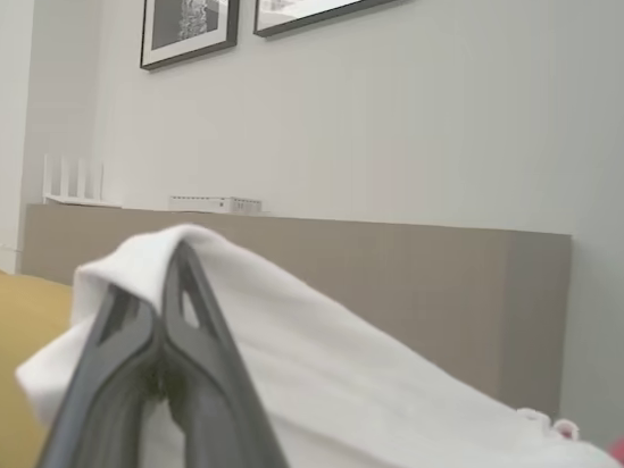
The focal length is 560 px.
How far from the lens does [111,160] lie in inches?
72.46

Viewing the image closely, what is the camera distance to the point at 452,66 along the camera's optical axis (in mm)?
1173

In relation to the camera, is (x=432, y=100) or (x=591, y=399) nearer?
(x=591, y=399)

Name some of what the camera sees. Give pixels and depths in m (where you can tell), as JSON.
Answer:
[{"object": "garment", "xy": [335, 390]}, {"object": "beige low wall", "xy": [392, 286], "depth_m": 0.909}]

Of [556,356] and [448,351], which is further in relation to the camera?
[556,356]

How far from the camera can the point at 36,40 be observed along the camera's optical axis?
1.734m

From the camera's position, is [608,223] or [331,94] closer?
[608,223]

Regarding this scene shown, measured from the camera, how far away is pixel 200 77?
5.234 feet

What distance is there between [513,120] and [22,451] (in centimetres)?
109.3

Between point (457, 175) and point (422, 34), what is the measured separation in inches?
11.93

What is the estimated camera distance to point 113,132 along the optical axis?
185.1 centimetres

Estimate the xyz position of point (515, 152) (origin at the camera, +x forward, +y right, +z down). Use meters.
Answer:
(1.104, 0.347, -0.146)

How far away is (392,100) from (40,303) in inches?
34.42

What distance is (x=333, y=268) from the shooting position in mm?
975

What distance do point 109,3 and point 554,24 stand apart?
1478 mm

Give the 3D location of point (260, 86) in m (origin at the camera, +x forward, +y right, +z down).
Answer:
(1.454, -0.130, -0.383)

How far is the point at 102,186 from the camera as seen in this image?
1.867 meters

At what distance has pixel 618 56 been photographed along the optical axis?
3.350 feet
